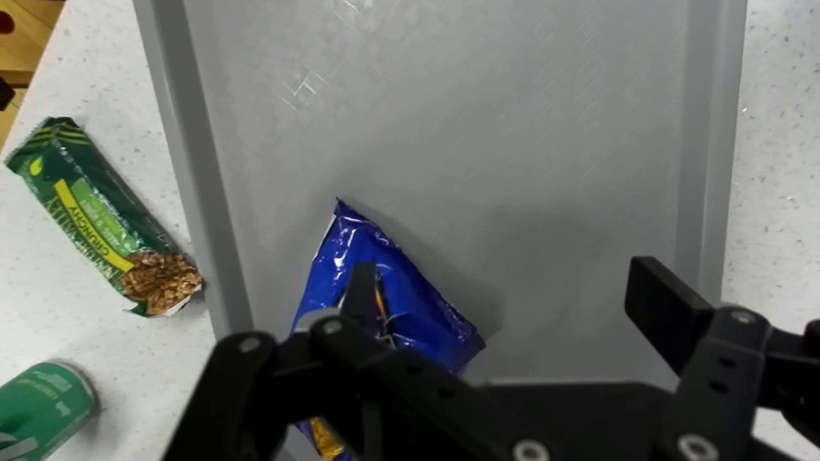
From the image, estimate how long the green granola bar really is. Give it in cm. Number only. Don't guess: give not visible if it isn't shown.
13.6
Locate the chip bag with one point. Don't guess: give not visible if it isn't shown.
(416, 314)
